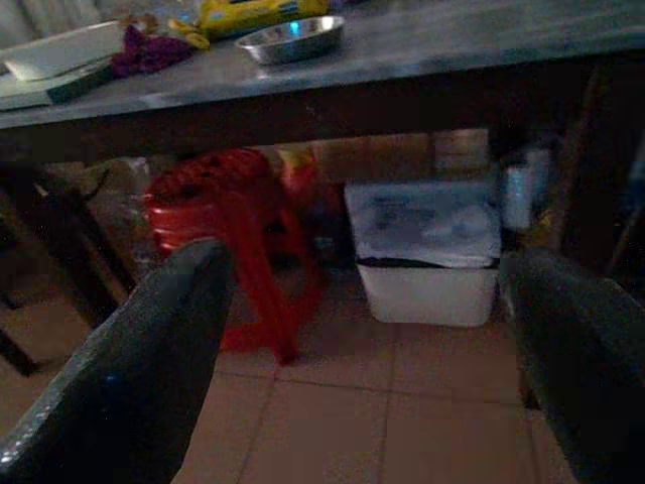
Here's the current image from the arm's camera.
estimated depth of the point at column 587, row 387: 6.9 centimeters
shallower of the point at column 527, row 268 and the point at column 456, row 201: the point at column 527, row 268
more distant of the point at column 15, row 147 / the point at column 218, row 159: the point at column 218, row 159
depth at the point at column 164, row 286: 7.4 centimeters
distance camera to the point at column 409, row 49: 44.3 centimeters
